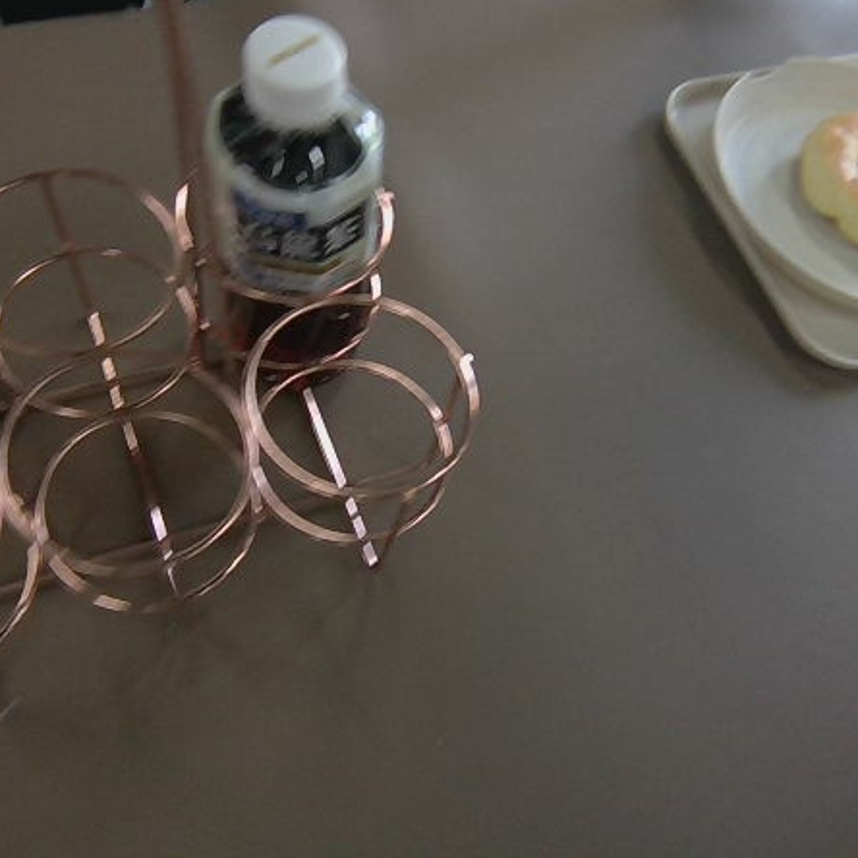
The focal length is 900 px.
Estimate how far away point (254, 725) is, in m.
0.394
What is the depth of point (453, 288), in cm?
52.4
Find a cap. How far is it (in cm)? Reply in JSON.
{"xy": [292, 55], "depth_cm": 33.5}
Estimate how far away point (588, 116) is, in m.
0.614
